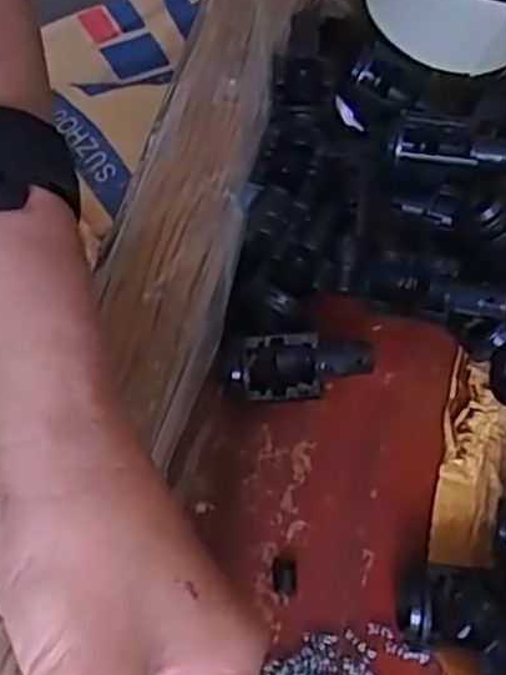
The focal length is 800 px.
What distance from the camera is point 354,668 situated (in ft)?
0.882

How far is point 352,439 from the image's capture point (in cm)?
30.1

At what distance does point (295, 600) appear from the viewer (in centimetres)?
27.4

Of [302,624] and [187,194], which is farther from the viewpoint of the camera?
[187,194]

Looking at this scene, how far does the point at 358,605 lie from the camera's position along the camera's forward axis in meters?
0.279

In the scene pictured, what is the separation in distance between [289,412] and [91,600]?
0.456 feet

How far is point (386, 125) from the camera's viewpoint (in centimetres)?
33.1

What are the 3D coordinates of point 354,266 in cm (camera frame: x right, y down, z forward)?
(3.9, -2.8, 31.1)

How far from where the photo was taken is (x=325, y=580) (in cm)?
27.9

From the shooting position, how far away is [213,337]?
11.24 inches

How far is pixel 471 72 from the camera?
13.50 inches

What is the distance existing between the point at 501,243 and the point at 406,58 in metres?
0.100

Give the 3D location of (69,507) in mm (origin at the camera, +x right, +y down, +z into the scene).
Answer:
(-40, 37, 173)

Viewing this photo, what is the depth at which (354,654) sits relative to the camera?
0.271m

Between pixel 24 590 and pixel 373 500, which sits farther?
pixel 373 500

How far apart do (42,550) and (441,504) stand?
6.52 inches

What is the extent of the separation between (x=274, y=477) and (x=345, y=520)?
0.029 m

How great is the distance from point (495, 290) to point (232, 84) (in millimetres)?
135

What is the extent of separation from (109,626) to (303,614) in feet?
0.380

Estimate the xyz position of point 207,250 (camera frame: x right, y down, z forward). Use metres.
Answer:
(-0.017, -0.033, 0.297)

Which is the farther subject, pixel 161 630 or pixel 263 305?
pixel 263 305

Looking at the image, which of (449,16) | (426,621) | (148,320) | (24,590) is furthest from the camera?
(449,16)

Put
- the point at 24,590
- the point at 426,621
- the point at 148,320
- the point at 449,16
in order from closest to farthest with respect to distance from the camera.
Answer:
the point at 24,590
the point at 426,621
the point at 148,320
the point at 449,16
